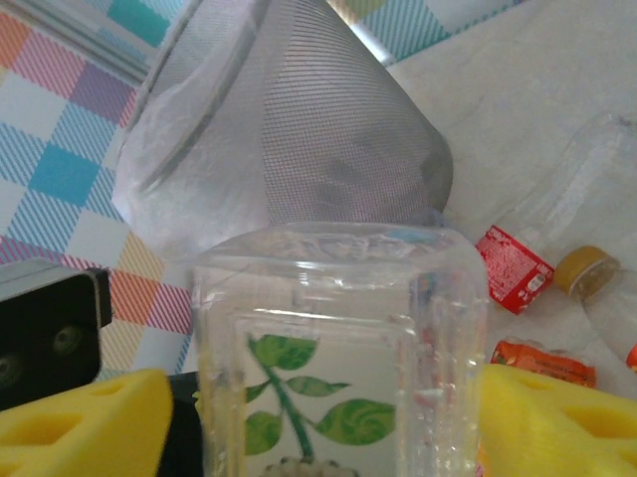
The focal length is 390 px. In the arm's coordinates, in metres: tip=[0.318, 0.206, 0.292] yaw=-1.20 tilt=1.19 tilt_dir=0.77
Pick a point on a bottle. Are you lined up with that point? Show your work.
Bottle: pixel (567, 214)
Where the gripper would land if lowered vertically: (614, 451)
Offset right in the image: about 0.031 m (measured parallel to the ground, though from here the point appears left of the landing spot)
Offset up in the image: about 0.174 m
Image right, in the arm's axes = (cos(yaw), sin(yaw)) = (cos(-1.20), sin(-1.20)) = (0.362, -0.932)
Image up, in the arm's axes = (-sin(yaw), cos(yaw)) = (0.932, 0.362)
Move = offset right * image right + offset up * image up = 0.031 * (0.362, -0.932) + 0.174 * (0.932, 0.362) = (0.173, 0.034) m
New position = tip + move = (0.318, 0.206) + (0.173, 0.034) = (0.491, 0.240) m
Distance to move = sqrt(0.173^2 + 0.034^2) = 0.176 m
Lined up (within 0.02 m)? 0.176 >= 0.02, so no
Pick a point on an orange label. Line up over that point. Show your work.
Orange label: pixel (523, 357)
Where the gripper would land if lowered vertically: (614, 451)
Offset right in the image: about -0.019 m
Offset up in the image: about 0.053 m
Image right, in the arm's axes = (cos(yaw), sin(yaw)) = (cos(-1.20), sin(-1.20)) = (0.362, -0.932)
Image up, in the arm's axes = (-sin(yaw), cos(yaw)) = (0.932, 0.362)
Move = offset right * image right + offset up * image up = -0.019 * (0.362, -0.932) + 0.053 * (0.932, 0.362) = (0.043, 0.037) m
New position = tip + move = (0.318, 0.206) + (0.043, 0.037) = (0.361, 0.243) m
Distance to move = sqrt(0.043^2 + 0.037^2) = 0.057 m
Lined up already (within 0.02 m)? 0.057 >= 0.02, so no
